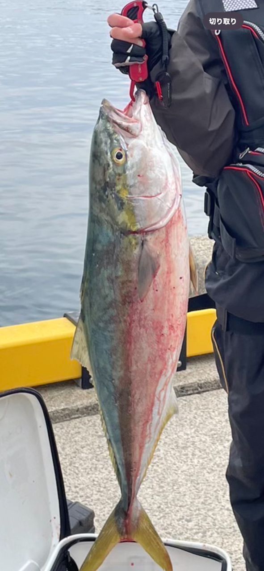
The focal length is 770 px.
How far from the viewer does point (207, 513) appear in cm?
279

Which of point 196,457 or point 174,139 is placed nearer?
point 174,139

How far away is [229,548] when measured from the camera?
8.54ft

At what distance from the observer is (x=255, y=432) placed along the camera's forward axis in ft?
6.85

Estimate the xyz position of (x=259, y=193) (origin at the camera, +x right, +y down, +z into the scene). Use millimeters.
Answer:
(328, -238, 1975)

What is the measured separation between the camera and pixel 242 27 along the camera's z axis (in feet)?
6.25

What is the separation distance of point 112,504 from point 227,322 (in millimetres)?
1090

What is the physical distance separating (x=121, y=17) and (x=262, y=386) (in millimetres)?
1019

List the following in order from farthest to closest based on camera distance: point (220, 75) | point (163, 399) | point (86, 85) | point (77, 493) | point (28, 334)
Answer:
1. point (86, 85)
2. point (28, 334)
3. point (77, 493)
4. point (220, 75)
5. point (163, 399)

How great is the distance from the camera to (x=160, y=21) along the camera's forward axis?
5.38 ft

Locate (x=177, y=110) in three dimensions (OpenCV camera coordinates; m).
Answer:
(0.11, -0.41, 1.79)

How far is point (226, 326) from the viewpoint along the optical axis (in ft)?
6.95

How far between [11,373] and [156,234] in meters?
2.02

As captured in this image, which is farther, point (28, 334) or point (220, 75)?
point (28, 334)

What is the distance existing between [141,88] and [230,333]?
767 millimetres

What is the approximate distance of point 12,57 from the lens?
25.5 meters

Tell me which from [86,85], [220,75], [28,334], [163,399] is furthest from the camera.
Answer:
[86,85]

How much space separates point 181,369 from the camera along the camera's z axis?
3.79m

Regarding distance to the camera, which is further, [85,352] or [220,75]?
[220,75]

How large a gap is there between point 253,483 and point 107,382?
75cm

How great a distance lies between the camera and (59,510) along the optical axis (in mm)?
2123

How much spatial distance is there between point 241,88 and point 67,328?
1.86 metres

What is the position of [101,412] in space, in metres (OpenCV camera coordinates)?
(-0.07, 0.28, 1.68)
